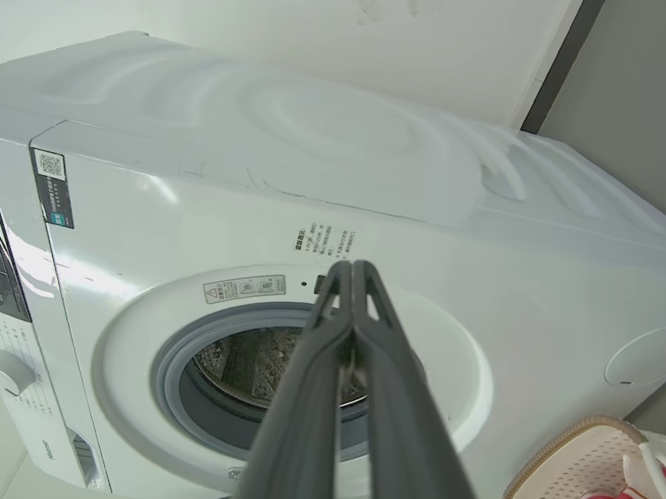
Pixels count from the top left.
Seen from the camera, the basket at column 580, row 454 lies at a depth of 46.8 cm.
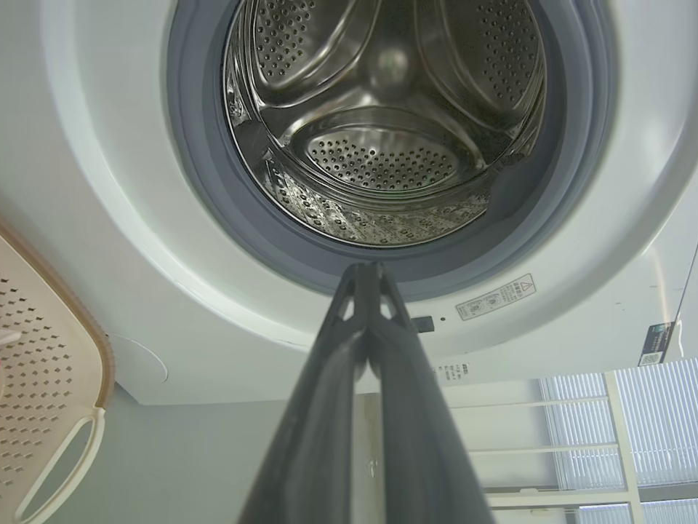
Seen from the camera, point column 202, row 236 lies at a depth of 37.0 cm.
